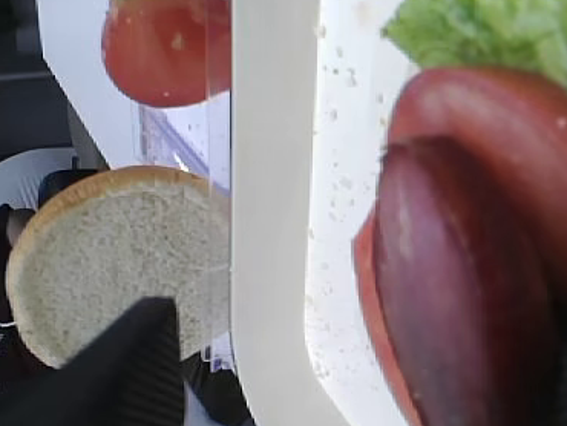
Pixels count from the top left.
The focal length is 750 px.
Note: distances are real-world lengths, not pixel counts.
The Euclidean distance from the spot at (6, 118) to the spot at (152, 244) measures 128.9 inches.
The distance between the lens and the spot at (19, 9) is 119.8 inches.
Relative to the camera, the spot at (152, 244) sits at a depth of 11.0 inches.
